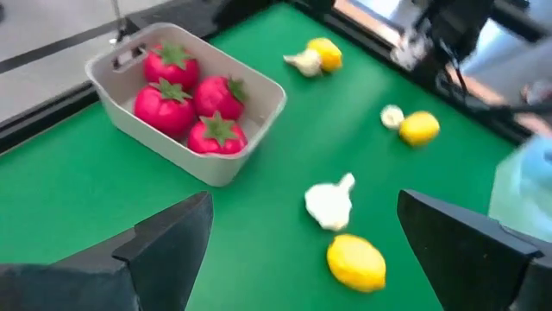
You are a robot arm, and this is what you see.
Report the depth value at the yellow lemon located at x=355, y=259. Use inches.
roughly 11.8 in

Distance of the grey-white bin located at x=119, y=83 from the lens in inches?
roughly 13.4 in

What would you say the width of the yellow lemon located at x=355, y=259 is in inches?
roughly 2.8 in

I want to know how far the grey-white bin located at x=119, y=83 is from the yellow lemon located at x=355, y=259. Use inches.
roughly 13.6 in

